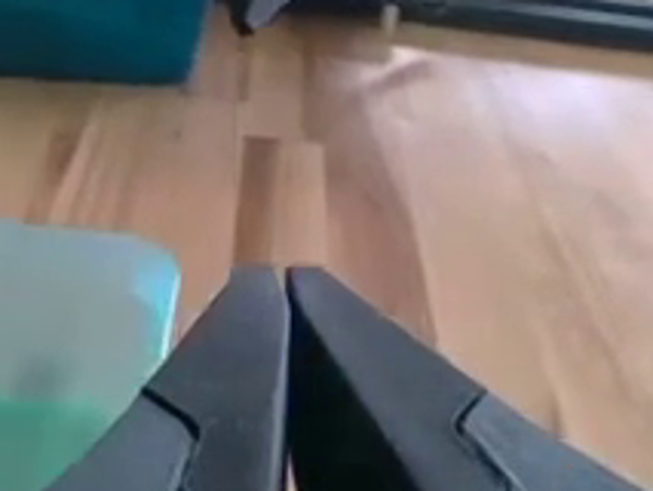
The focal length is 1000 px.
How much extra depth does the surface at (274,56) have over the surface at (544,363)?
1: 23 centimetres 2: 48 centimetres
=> 1: 23 centimetres
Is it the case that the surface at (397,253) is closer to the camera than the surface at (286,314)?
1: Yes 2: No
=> 2: No
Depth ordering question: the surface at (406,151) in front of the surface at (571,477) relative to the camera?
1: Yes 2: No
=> 2: No
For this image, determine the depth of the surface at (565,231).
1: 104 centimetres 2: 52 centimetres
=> 2: 52 centimetres
